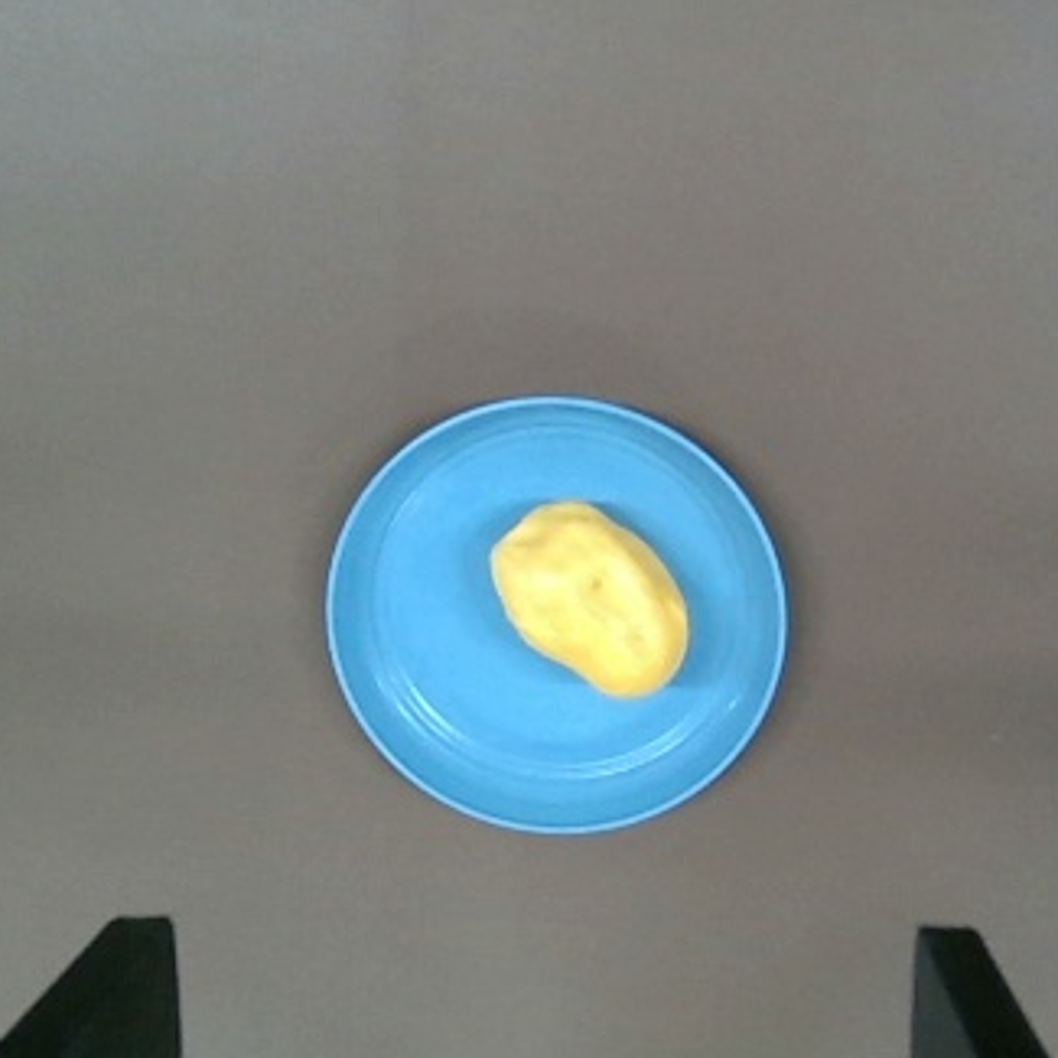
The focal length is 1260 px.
Query: what length is the potato at pixel (x=584, y=587)
Result: 4 in
Query: The blue plate at pixel (x=470, y=711) less wide than 20 in? True or false?
Result: true
Query: How far apart, point to point, are the potato at pixel (x=584, y=587) and the blue plate at pixel (x=470, y=711)?
Result: 4 in
Query: Does a 5 in opening suffice to grasp the potato at pixel (x=584, y=587) across its width? True or false?
Result: true
